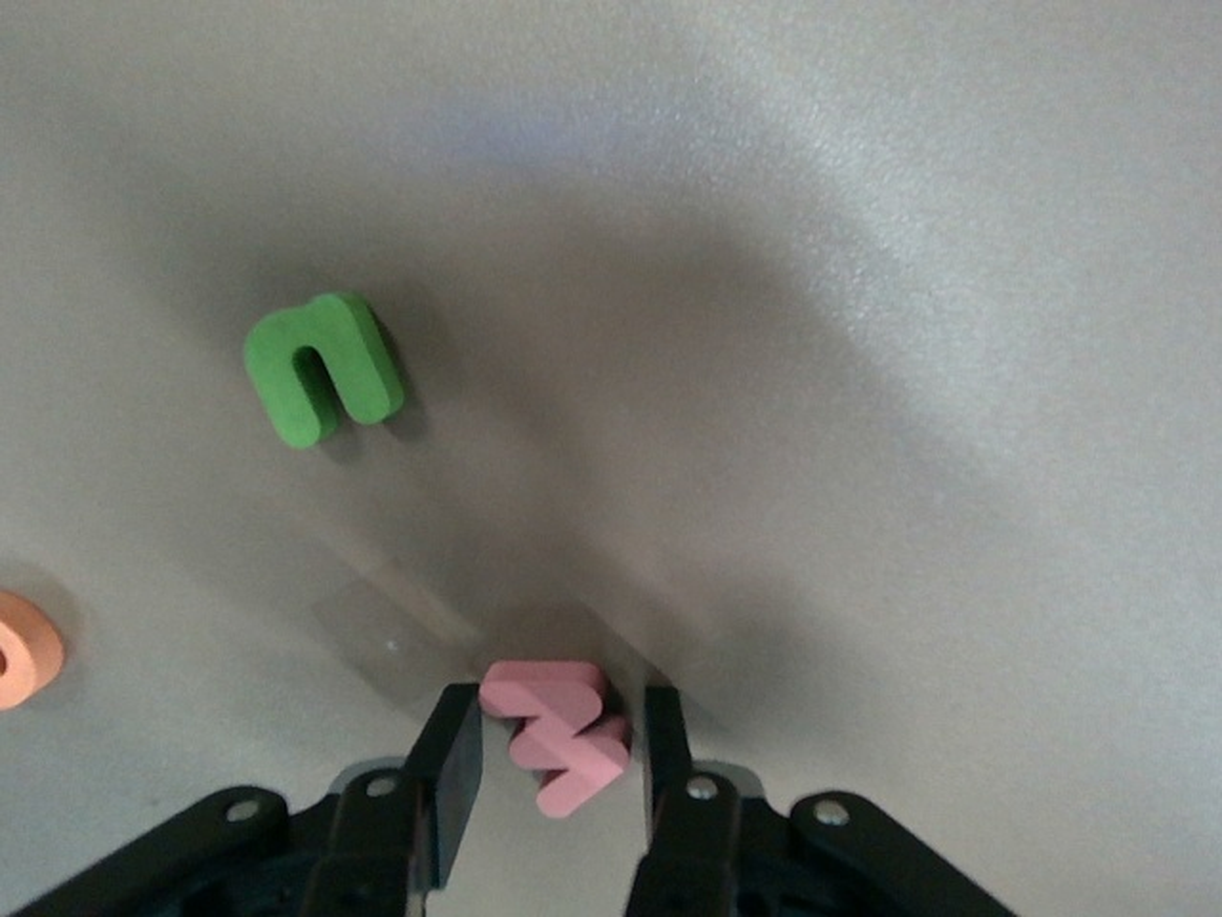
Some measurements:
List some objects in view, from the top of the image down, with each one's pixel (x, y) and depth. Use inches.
- green foam letter: [300, 360]; 5.2 in
- pink foam letter: [564, 734]; 5.9 in

